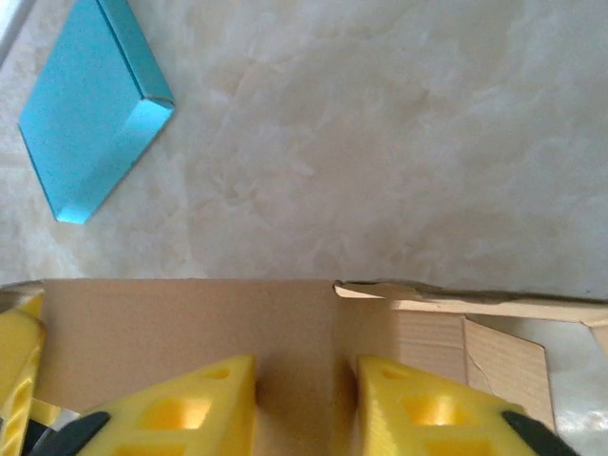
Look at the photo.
Which way, left or right, should the robot turn its wrist to bring the blue box at pixel column 100, row 104 to the middle of the picture?
Answer:
Left
Would rotating the camera to the left push the cardboard box at pixel column 121, row 336 further from the centre of view?
Answer:
No
